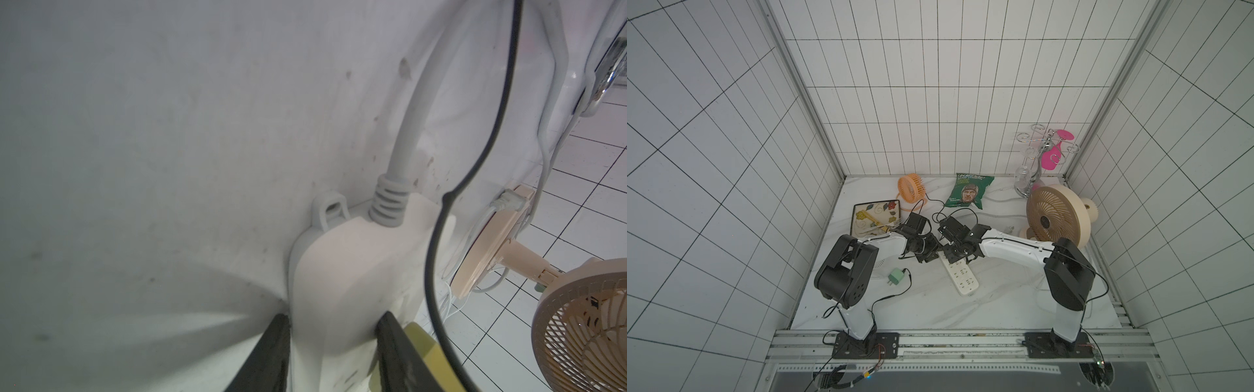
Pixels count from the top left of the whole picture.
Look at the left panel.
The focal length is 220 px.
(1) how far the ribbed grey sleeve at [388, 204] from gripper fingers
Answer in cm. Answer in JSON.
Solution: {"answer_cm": 5.7}
